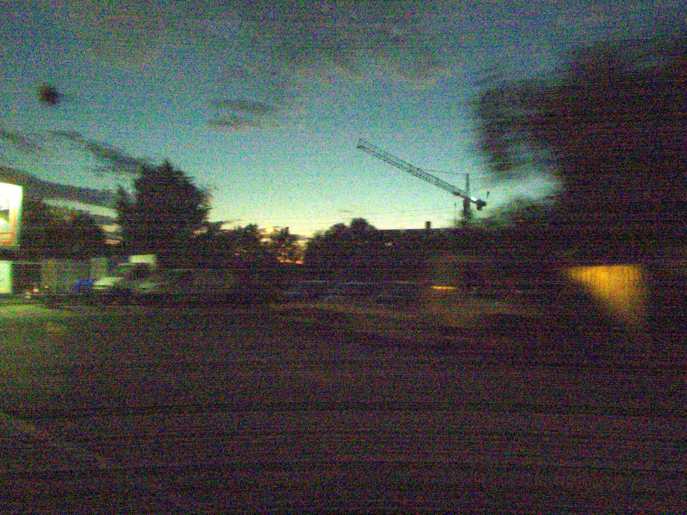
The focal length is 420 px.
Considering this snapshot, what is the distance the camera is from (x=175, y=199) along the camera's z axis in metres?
27.7

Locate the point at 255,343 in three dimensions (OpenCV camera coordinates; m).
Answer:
(-2.09, 1.98, 10.12)

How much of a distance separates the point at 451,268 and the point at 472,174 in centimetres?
241

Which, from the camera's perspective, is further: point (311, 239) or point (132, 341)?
point (311, 239)

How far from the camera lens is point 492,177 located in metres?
10.6

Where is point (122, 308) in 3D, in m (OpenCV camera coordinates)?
(-9.58, 2.15, 18.92)

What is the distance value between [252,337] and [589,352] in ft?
28.5

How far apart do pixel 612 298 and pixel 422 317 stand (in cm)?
564

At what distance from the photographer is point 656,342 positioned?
1035cm

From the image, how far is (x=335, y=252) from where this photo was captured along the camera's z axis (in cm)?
4294

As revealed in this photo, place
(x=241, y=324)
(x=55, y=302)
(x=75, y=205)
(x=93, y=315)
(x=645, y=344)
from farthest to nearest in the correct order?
(x=75, y=205) > (x=55, y=302) > (x=93, y=315) > (x=241, y=324) > (x=645, y=344)

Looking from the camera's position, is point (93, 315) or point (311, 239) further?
point (311, 239)

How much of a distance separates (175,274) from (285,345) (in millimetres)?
15077

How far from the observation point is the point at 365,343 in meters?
10.3

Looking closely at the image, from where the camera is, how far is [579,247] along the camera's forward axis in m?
10.4

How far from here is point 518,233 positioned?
1136 cm

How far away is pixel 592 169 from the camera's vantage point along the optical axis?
757 centimetres

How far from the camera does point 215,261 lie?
2606cm

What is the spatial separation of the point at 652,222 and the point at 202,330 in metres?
11.6

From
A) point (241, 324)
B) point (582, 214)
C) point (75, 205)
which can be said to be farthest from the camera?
point (75, 205)

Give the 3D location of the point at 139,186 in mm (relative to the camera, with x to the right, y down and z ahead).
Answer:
(-13509, -4538, 29034)

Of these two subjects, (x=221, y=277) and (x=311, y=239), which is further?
(x=311, y=239)

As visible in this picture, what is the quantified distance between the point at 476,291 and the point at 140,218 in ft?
80.7
